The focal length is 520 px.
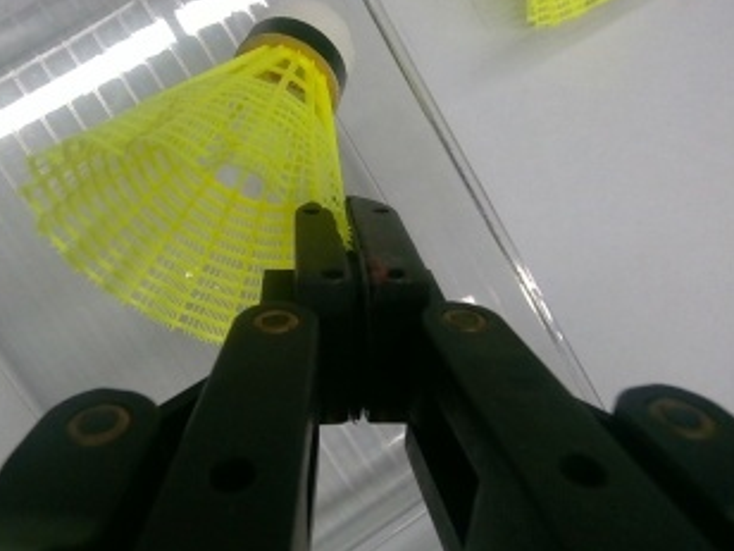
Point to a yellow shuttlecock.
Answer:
(189, 213)

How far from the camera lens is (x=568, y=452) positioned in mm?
57

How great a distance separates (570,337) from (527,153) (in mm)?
79

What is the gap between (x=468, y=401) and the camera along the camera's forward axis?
0.07m

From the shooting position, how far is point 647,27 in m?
0.23

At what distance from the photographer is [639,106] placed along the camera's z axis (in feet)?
0.75

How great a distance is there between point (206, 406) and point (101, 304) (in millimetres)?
143

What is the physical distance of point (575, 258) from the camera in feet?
0.74

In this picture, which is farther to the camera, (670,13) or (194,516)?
(670,13)

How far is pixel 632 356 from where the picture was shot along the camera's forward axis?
9.32 inches

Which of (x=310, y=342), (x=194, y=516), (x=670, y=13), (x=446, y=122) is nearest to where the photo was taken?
(x=194, y=516)

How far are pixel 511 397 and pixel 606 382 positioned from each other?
0.632 ft

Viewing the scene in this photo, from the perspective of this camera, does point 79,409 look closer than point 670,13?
Yes

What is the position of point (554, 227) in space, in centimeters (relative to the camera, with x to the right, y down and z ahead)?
(7.7, -2.0, 22.3)

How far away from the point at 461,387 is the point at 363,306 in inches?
1.03

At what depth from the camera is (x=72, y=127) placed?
0.569 ft

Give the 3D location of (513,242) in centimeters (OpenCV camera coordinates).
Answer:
(5.9, -1.4, 21.9)

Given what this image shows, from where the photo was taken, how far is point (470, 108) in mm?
210
